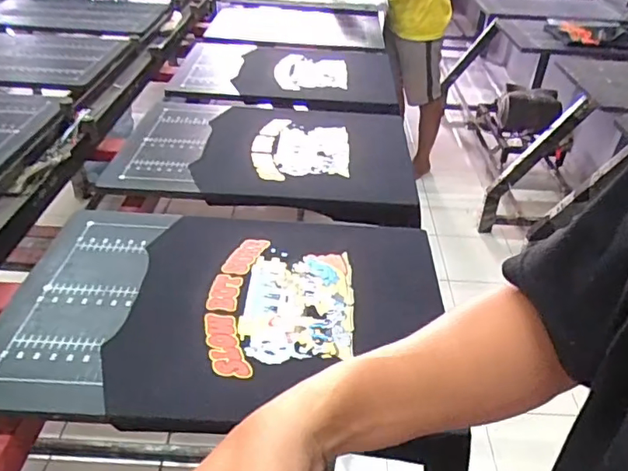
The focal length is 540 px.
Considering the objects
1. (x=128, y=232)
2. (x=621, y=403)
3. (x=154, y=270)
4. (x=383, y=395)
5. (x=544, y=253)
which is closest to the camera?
(x=621, y=403)

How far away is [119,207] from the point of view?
3.371 ft

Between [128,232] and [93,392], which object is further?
[128,232]

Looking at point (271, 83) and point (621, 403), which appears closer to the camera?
point (621, 403)

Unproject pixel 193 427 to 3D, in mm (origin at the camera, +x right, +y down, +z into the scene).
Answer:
(-138, 221, 625)

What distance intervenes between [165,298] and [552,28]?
2.052 meters

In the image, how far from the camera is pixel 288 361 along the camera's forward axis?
0.681 m

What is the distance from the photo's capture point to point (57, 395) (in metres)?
0.627

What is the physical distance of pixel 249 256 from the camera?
0.862 metres

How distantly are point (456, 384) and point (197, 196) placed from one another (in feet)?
2.491

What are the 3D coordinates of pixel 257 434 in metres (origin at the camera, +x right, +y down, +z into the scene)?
(-0.031, 0.110, 0.300)

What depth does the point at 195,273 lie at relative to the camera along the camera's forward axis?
0.810 meters

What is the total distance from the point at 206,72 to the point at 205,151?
0.526 metres

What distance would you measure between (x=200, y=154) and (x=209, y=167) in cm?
7.2

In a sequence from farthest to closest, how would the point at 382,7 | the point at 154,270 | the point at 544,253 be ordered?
the point at 382,7 > the point at 154,270 > the point at 544,253

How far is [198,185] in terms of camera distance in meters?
1.052

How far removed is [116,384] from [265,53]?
4.264 ft

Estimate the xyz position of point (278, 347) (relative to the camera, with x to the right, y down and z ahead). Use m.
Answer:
(-0.046, 0.146, 0.704)

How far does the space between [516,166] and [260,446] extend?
2358 millimetres

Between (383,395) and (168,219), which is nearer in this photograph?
(383,395)

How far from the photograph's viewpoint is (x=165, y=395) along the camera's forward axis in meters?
0.632

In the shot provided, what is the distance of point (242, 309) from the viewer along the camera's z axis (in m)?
0.760

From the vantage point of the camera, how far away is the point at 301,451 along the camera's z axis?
0.297 m
